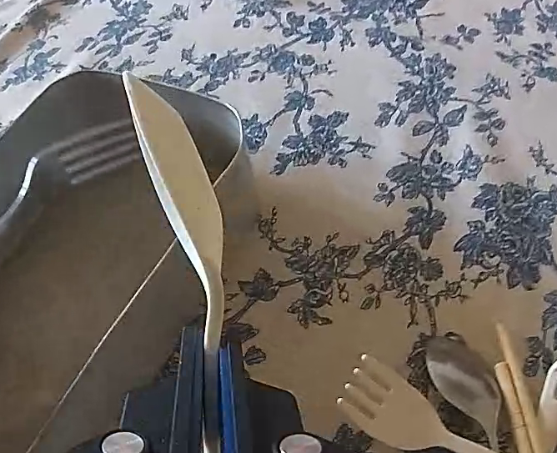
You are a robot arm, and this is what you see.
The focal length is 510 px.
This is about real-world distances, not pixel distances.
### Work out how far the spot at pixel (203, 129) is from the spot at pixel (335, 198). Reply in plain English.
73 mm or so.

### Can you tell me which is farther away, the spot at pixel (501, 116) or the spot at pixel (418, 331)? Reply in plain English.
The spot at pixel (501, 116) is more distant.

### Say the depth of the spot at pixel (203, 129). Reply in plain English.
Maybe 240 mm.

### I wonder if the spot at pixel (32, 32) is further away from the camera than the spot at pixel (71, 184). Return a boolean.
True

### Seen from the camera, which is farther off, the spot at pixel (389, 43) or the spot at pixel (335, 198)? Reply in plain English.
I'd go with the spot at pixel (389, 43).

